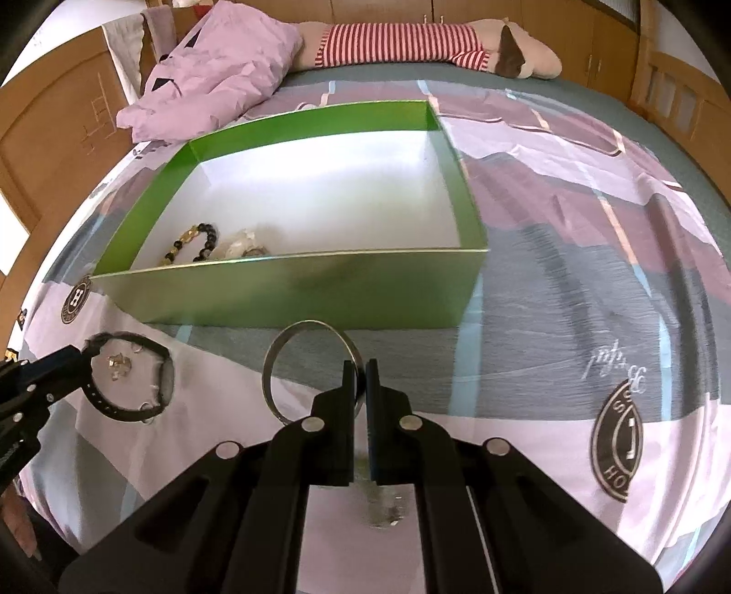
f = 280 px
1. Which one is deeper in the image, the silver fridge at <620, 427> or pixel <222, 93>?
no silver fridge in this image
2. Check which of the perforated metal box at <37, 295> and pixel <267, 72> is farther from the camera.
no perforated metal box visible
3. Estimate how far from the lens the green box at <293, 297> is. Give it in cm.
15.0
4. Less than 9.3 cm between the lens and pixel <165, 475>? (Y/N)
N
